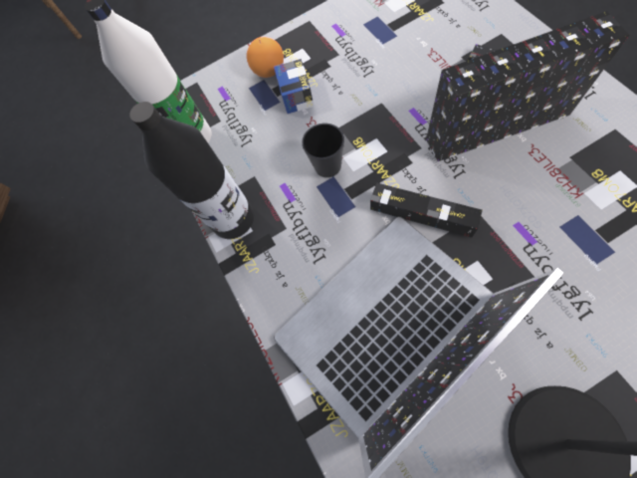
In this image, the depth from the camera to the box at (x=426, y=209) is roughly 64 centimetres.
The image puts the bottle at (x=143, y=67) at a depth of 59 centimetres.
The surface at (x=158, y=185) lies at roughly 156 centimetres from the camera.
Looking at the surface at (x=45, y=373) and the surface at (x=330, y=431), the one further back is the surface at (x=45, y=373).
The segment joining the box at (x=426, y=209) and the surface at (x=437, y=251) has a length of 7 centimetres.
